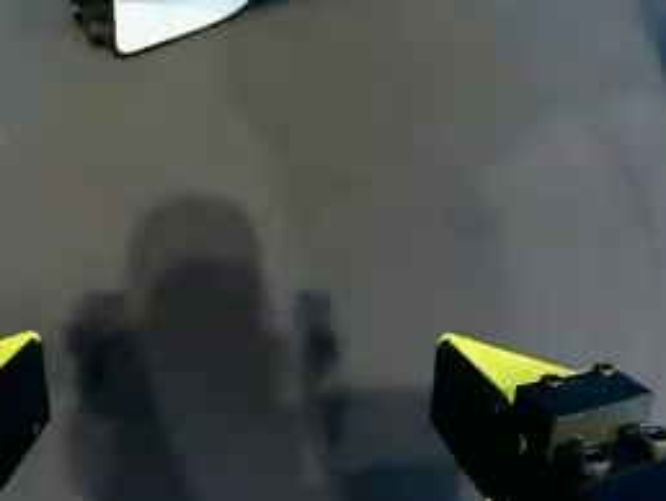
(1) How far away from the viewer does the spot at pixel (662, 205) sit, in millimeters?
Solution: 355 millimeters
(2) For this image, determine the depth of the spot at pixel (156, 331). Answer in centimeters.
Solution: 27.3 centimeters
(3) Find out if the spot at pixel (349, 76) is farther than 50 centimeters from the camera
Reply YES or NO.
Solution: NO
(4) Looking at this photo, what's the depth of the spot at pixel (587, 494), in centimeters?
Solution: 6.7 centimeters
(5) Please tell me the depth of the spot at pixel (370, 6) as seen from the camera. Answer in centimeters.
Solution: 31.6 centimeters
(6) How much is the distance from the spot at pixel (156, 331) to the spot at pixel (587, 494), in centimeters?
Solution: 24.2 centimeters
